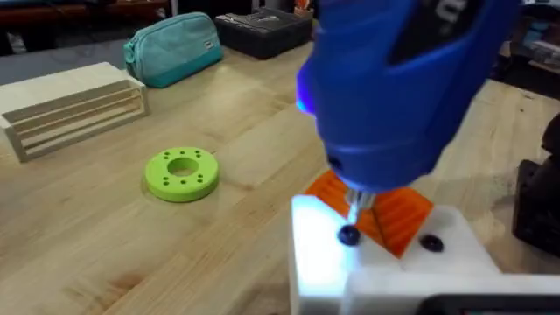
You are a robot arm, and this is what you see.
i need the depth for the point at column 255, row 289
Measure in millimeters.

300 millimeters

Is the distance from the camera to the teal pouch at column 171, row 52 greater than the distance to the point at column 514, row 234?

yep

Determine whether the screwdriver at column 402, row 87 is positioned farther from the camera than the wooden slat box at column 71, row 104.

nope

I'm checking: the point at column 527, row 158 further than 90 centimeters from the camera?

nope

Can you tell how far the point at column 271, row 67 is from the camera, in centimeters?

72.7 centimeters

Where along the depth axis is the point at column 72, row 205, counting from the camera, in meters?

0.353 meters

